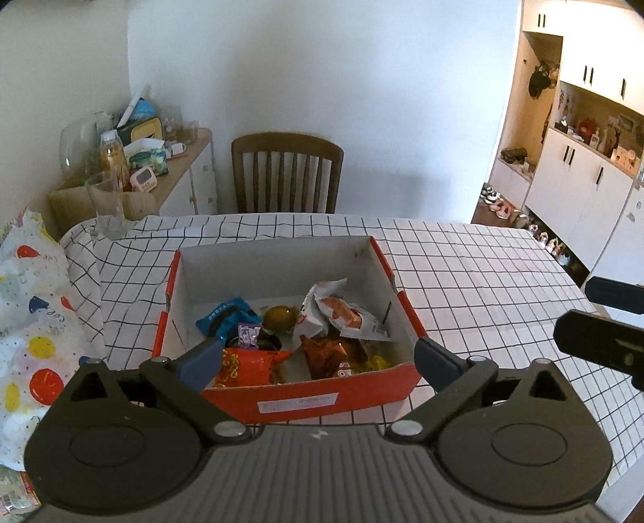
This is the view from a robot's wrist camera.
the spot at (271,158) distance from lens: 1121 millimeters.
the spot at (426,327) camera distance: 423 millimeters.
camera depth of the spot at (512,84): 2038 millimeters.
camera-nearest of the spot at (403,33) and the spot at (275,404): The spot at (275,404).
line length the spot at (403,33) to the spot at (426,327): 1056 millimeters.
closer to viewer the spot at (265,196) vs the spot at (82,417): The spot at (82,417).
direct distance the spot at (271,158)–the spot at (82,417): 1178 millimeters.
